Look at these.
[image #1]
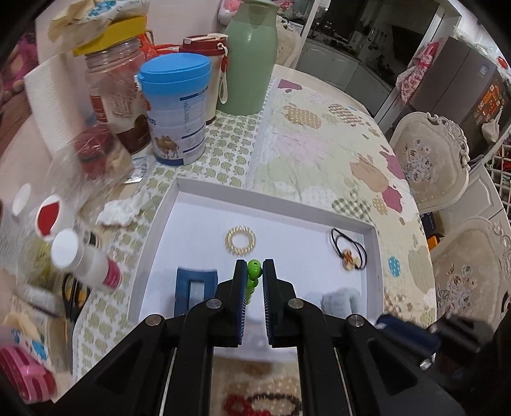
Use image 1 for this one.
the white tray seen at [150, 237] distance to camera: 219 mm
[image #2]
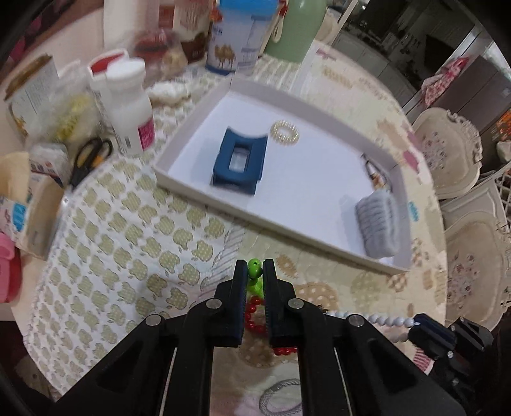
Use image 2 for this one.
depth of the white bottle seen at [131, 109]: 142 mm
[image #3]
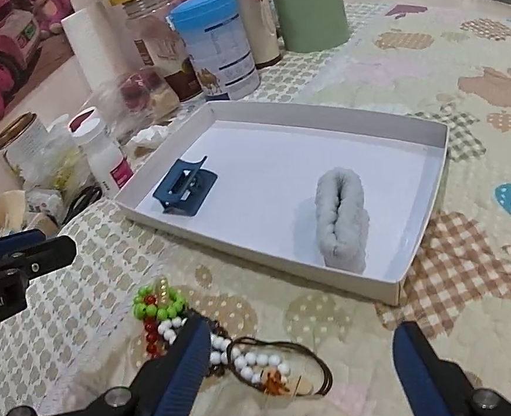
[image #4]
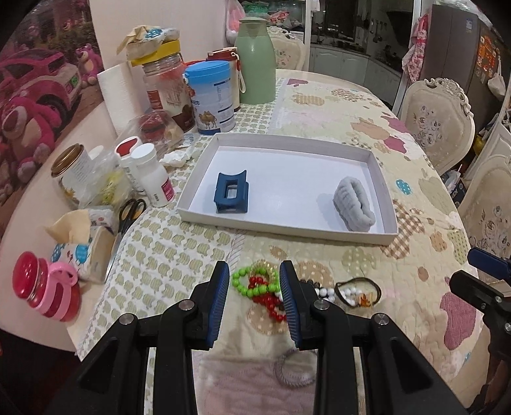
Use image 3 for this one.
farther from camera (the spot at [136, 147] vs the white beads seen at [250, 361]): the spot at [136, 147]
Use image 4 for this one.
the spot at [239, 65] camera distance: 424 mm
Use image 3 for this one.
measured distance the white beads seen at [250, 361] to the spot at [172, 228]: 166 mm
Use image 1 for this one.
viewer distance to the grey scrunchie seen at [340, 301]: 209 mm
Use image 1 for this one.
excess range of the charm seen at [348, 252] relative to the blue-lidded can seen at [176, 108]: 69 mm
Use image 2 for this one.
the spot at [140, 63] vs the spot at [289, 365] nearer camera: the spot at [140, 63]
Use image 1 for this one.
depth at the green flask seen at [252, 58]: 298 mm
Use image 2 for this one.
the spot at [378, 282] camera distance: 219 mm
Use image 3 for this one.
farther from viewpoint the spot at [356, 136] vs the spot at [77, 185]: the spot at [77, 185]
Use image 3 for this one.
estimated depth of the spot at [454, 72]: 463 mm
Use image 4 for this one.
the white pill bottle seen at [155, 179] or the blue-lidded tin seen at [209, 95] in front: the white pill bottle
